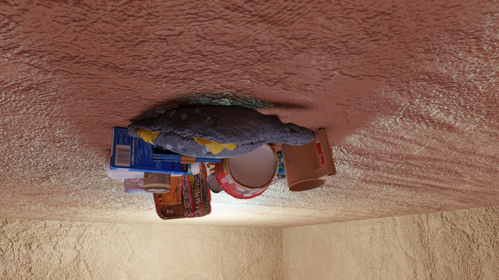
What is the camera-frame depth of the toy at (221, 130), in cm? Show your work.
Opposite edges: (127, 131), (313, 131)
Real size across the line of sight ≈ 32.4 cm
Size in pixels = 313 − 127 = 186 px
Focal length ≈ 400 px
Distance = focal length × real size / size in pixels = 400 × 32.4 / 186 = 69.7 cm
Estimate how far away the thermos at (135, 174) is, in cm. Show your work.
Opposite edges: (105, 161), (200, 171)
Real size across the line of sight ≈ 23.4 cm
Size in pixels = √((200 − 105)² + (171 − 161)²) = 96 px
Distance = focal length × real size / size in pixels = 400 × 23.4 / 96 = 97.5 cm
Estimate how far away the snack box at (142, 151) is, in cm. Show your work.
Opposite edges: (110, 159), (189, 166)
Real size across the line of sight ≈ 16.5 cm
Size in pixels = √((189 − 110)² + (166 − 159)²) = 79 px
Distance = focal length × real size / size in pixels = 400 × 16.5 / 79 = 83.5 cm
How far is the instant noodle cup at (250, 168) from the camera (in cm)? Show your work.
Opposite edges: (217, 181), (277, 160)
Real size across the line of sight ≈ 13.7 cm
Size in pixels = √((277 − 217)² + (181 − 160)²) = 64 px
Distance = focal length × real size / size in pixels = 400 × 13.7 / 64 = 85.6 cm
